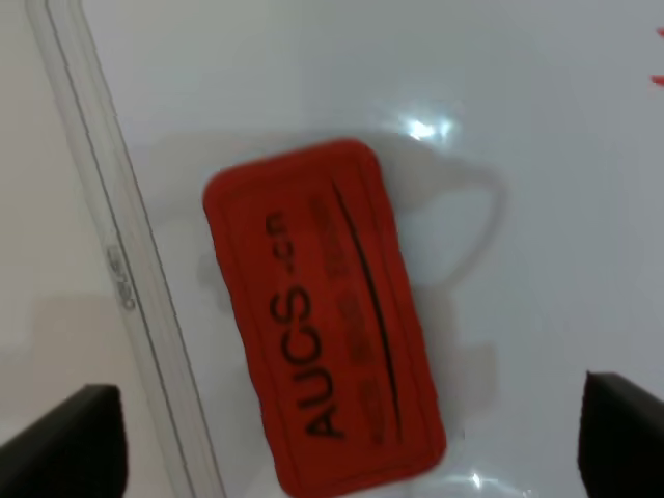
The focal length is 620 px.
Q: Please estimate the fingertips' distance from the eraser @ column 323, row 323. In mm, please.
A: 77
